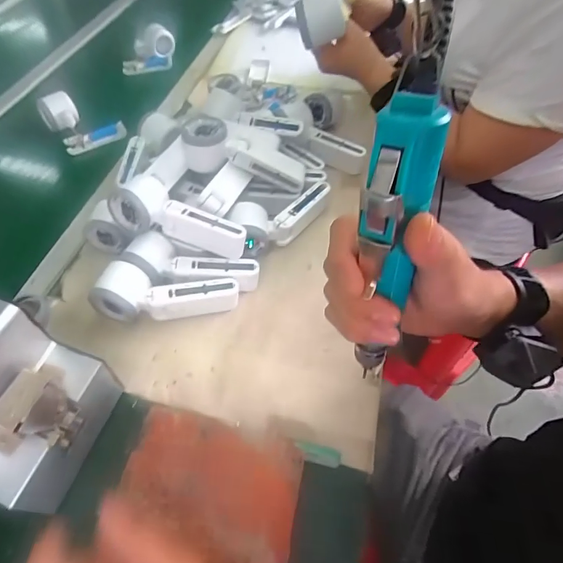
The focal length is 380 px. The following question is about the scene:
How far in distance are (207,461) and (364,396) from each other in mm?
172

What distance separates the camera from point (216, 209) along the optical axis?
458 mm

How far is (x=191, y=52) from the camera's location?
1.44 metres

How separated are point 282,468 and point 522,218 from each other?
1.900ft

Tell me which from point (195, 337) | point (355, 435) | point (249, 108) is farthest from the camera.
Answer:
point (249, 108)

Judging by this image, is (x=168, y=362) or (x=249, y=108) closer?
(x=168, y=362)

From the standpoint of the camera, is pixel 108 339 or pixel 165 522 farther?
pixel 108 339

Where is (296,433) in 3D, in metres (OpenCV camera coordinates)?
(0.011, 0.147, 0.382)

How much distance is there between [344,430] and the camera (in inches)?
15.34

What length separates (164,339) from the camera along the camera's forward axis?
428 mm

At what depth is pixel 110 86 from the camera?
3.082 ft

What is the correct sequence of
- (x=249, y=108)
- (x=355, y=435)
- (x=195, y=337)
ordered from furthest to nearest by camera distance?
(x=249, y=108) → (x=195, y=337) → (x=355, y=435)

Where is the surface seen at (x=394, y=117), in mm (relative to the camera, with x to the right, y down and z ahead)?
(51, -77, 186)

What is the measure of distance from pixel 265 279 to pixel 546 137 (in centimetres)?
38.8

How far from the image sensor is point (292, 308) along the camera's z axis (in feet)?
1.50

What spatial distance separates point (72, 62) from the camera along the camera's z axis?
84.4 cm

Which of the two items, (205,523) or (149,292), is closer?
(205,523)

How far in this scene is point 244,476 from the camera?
1.061 ft

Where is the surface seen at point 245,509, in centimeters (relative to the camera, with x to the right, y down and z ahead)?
(-3.2, 18.1, 31.2)

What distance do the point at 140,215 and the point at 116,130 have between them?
307 millimetres

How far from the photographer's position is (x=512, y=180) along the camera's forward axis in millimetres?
623

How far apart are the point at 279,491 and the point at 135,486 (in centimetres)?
12.0

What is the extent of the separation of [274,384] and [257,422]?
0.143 ft
